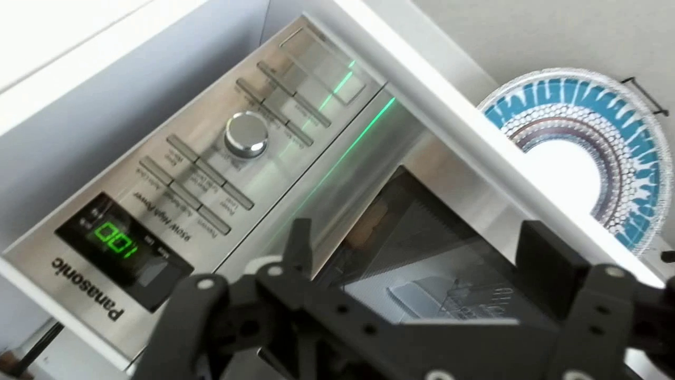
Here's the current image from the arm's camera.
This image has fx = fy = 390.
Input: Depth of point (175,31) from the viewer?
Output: approx. 26.6 cm
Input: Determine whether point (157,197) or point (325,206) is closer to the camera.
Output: point (157,197)
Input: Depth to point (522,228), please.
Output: approx. 15.6 cm
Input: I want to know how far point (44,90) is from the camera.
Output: approx. 21.9 cm
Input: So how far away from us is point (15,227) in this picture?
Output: approx. 27.0 cm
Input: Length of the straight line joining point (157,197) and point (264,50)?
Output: approx. 13.5 cm
